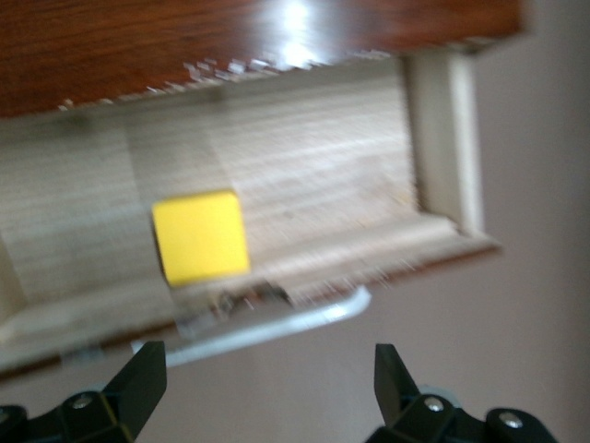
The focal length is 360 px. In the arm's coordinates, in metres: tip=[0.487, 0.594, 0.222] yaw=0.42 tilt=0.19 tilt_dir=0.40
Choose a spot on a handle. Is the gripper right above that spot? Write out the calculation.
Handle: at (277, 323)
Spot straight below the gripper: (260, 309)
Error right in the picture: about 0.014 m
Error up in the picture: about -0.023 m
Picture right, in the arm's axes = (cos(yaw), sin(yaw)) = (cos(0.42), sin(0.42)) = (0.913, 0.408)
Picture up, in the arm's axes = (-sin(yaw), cos(yaw)) = (-0.408, 0.913)
Move = error right * picture right + error up * picture up = 0.014 * (0.913, 0.408) + (-0.023) * (-0.408, 0.913) = (0.022, -0.015) m
New position = tip + move = (0.487, 0.594) + (0.022, -0.015) = (0.509, 0.579) m
Length of the move = sqrt(0.022^2 + (-0.015)^2) = 0.027 m
Lined up (within 0.02 m)? 0.027 >= 0.02, so no
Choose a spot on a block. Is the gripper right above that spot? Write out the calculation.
Block: at (201, 236)
Spot straight below the gripper: (260, 309)
Error right in the picture: about -0.035 m
Error up in the picture: about 0.043 m
Picture right, in the arm's axes = (cos(yaw), sin(yaw)) = (cos(0.42), sin(0.42)) = (0.913, 0.408)
Picture up, in the arm's axes = (-sin(yaw), cos(yaw)) = (-0.408, 0.913)
Move = error right * picture right + error up * picture up = -0.035 * (0.913, 0.408) + 0.043 * (-0.408, 0.913) = (-0.049, 0.025) m
New position = tip + move = (0.487, 0.594) + (-0.049, 0.025) = (0.438, 0.619) m
Length of the move = sqrt((-0.049)^2 + 0.025^2) = 0.055 m
Lined up (within 0.02 m)? 0.055 >= 0.02, so no
